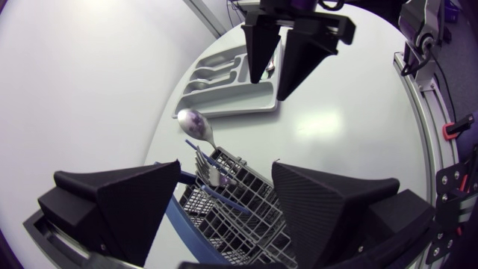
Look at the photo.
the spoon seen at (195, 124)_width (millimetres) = 35
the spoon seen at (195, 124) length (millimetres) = 62
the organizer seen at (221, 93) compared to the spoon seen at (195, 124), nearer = spoon
